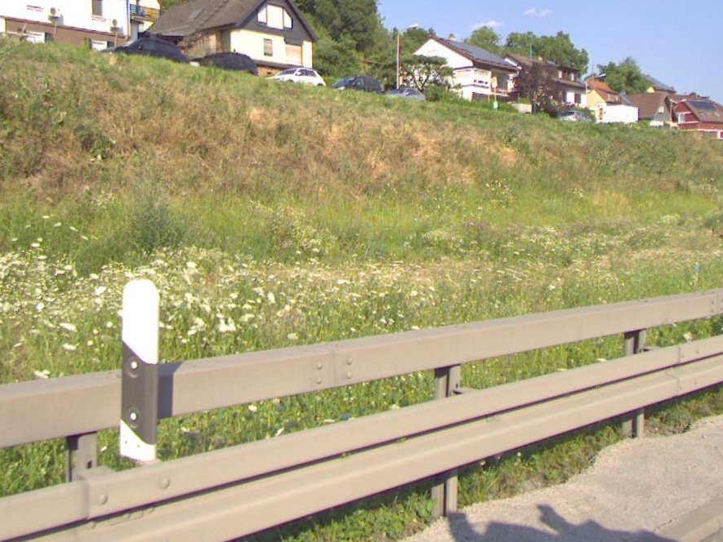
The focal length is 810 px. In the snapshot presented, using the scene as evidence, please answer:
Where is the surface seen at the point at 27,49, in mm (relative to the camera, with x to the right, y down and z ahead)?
(-9328, -5961, 21524)

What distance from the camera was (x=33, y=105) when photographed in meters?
16.7

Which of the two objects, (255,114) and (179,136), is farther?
(255,114)

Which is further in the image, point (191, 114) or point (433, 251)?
point (191, 114)

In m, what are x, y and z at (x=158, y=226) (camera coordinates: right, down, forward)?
(-3.47, -0.72, 13.57)

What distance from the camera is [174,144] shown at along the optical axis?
67.3 ft

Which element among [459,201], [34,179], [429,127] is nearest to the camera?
[34,179]

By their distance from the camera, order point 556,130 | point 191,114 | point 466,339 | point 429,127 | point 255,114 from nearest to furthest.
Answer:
1. point 466,339
2. point 191,114
3. point 255,114
4. point 429,127
5. point 556,130

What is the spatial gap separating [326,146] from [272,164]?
4699 millimetres

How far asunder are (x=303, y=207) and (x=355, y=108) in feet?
55.2

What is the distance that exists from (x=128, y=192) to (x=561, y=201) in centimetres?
2234

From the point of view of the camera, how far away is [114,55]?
2789 cm

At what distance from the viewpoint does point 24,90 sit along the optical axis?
1748cm

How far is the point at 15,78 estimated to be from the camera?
17.2 m

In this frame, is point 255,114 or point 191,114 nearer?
point 191,114

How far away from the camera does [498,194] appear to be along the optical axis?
31.7m

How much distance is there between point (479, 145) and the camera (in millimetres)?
38362

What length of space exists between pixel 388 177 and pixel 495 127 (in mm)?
13720

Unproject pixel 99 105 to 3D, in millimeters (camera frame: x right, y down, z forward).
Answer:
(-6668, -4053, 19869)

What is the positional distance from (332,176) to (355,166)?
5.47 feet

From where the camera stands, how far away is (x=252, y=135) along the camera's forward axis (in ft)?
81.1

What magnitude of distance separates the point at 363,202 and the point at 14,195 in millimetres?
12491

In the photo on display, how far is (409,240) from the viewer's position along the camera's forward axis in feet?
64.3
